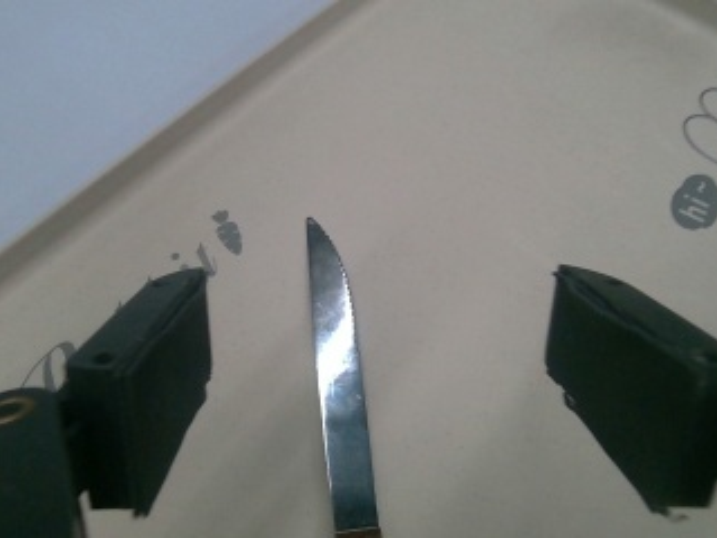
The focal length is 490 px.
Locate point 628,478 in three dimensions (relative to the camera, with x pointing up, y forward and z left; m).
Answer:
(-0.033, 0.079, -0.043)

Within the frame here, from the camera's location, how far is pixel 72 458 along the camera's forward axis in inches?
2.50

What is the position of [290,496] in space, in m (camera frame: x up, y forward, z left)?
(-0.069, 0.147, 0.021)

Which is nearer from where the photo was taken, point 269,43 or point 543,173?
point 543,173

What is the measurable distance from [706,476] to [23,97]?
26.4cm

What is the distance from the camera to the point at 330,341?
169 millimetres

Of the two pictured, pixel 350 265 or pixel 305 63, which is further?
pixel 305 63

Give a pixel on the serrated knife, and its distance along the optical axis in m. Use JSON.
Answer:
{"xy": [337, 370], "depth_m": 0.165}

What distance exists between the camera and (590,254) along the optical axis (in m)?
0.195

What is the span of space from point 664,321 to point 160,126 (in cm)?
18.2

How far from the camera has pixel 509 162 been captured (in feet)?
0.691

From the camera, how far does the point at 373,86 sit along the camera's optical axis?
223 millimetres

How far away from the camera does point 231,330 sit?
16.8 cm

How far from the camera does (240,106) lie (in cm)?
20.9

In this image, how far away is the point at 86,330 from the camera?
0.530ft

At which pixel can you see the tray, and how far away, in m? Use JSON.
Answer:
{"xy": [480, 169], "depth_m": 0.208}

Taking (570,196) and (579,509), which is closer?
(579,509)

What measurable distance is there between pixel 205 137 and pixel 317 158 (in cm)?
4.8

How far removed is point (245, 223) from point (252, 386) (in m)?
0.063
